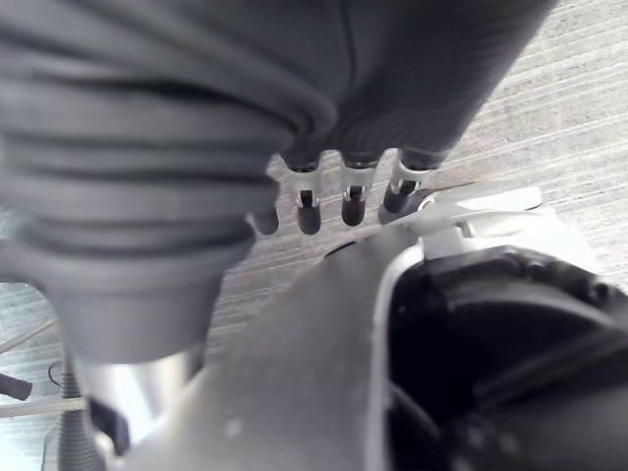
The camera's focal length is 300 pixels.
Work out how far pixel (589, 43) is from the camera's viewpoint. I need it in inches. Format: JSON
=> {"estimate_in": 18.8}
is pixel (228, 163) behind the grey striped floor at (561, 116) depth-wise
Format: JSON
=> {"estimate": false}
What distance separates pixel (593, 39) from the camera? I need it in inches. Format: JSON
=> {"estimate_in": 18.7}
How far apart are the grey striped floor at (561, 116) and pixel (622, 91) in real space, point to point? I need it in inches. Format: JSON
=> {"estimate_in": 3.7}
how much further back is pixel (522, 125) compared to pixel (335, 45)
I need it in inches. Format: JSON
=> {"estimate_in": 18.4}
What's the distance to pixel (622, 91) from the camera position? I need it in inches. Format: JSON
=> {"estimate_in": 18.8}
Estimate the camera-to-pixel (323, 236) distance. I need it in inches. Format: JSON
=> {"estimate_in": 24.5}
